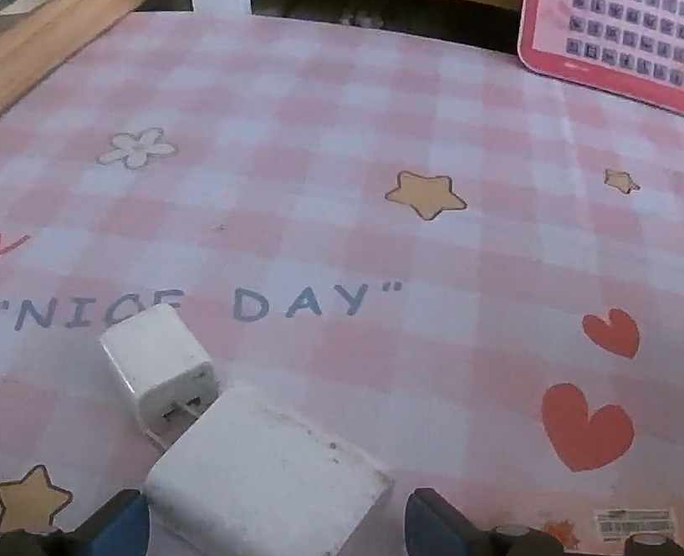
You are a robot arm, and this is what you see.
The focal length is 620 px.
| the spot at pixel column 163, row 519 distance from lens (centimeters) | 15.1 |
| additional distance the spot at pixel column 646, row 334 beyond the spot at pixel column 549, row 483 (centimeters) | 4.6 |
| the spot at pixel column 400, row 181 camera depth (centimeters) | 28.0 |
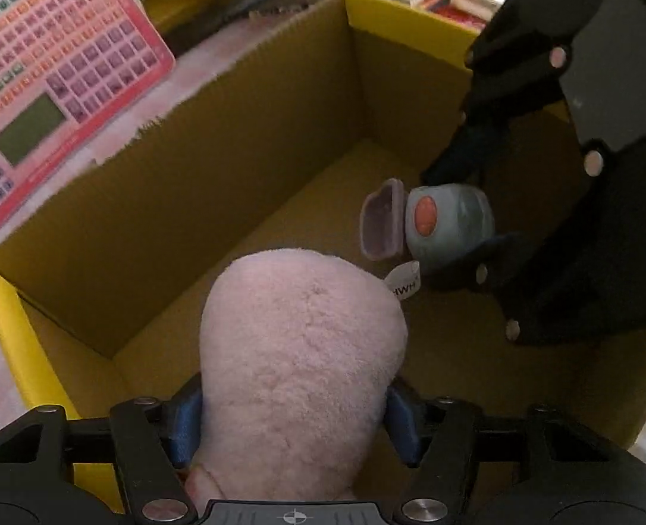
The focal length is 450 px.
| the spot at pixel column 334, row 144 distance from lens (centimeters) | 28.9 |
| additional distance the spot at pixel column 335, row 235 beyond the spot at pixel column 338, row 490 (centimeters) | 15.8 |
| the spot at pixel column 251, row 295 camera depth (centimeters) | 12.5 |
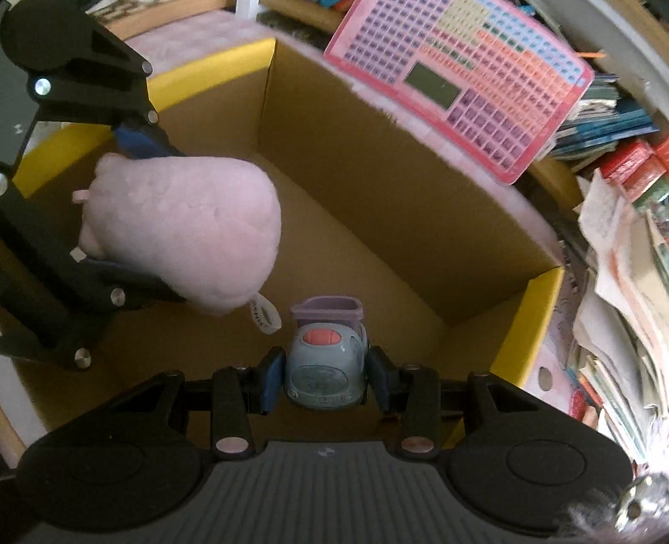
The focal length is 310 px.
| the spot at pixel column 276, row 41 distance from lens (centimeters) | 16.9 |
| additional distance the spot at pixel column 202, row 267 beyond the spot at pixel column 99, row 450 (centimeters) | 7.8 |
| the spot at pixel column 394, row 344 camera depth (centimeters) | 22.8 |
